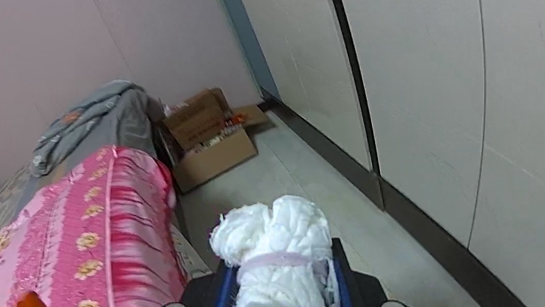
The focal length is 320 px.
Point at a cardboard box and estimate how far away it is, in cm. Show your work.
Pixel: (199, 121)
Opposite edges: (193, 97), (231, 167)
Apparent span = sqrt((231 - 193)^2 + (167 - 97)^2) = 80 px
Real span: about 40.4 cm
Depth = focal length * real span / apparent span = 320 * 40.4 / 80 = 161.6 cm
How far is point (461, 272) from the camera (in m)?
0.71
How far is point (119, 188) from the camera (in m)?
0.65
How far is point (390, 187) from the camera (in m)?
0.91
